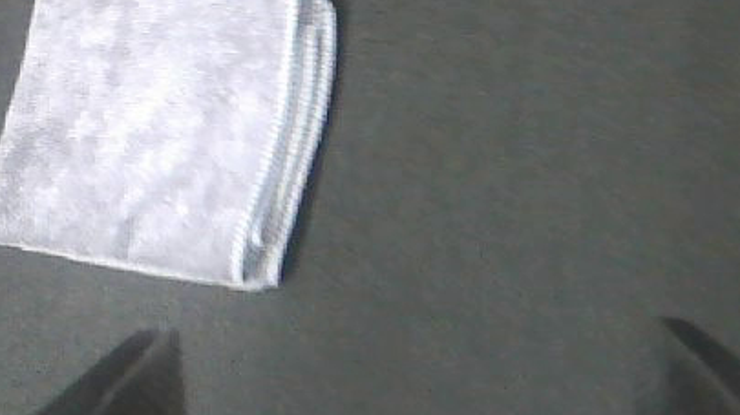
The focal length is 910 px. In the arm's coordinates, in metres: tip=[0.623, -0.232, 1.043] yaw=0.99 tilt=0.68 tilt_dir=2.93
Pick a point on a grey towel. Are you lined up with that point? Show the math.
Grey towel: pixel (156, 148)
Going straight down, the gripper lands at: (573, 396)
Error right in the image ≈ -0.198 m
Error up in the image ≈ 0.119 m
Image right, in the arm's axes = (cos(yaw), sin(yaw)) = (cos(0.99), sin(0.99)) = (0.549, 0.836)
Image up, in the arm's axes = (-sin(yaw), cos(yaw)) = (-0.836, 0.549)
Move = error right × image right + error up × image up = -0.198 × (0.549, 0.836) + 0.119 × (-0.836, 0.549) = (-0.208, -0.100) m
New position = tip + move = (0.623, -0.232) + (-0.208, -0.100) = (0.415, -0.332) m
Distance to move = √((-0.208)² + (-0.100)²) = 0.231 m
Lined up (within 0.02 m)? 0.231 ≥ 0.02, so no
